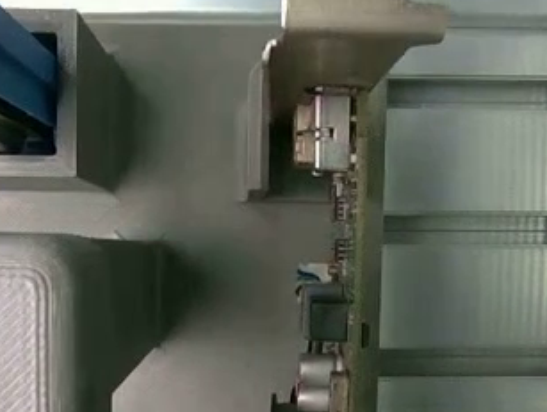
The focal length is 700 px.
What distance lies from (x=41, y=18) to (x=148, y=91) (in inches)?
1.74

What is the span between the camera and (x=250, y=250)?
0.661 ft

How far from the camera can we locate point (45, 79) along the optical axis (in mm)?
156

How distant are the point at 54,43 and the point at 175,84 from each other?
4.5cm

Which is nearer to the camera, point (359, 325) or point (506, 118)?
point (359, 325)

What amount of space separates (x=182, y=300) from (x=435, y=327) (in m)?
0.075

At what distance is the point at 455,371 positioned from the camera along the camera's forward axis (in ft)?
0.673

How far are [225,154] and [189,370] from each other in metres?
0.063

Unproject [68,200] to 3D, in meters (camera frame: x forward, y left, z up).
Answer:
(0.201, 0.059, 0.001)

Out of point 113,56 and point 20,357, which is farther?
point 113,56

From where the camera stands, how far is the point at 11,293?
0.199ft

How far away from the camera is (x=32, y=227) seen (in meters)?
0.200

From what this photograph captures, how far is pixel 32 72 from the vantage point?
0.485 ft

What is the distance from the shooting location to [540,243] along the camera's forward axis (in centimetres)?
20.7

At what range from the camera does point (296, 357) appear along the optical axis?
20.0cm

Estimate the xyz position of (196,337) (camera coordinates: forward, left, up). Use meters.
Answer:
(0.200, 0.022, -0.038)
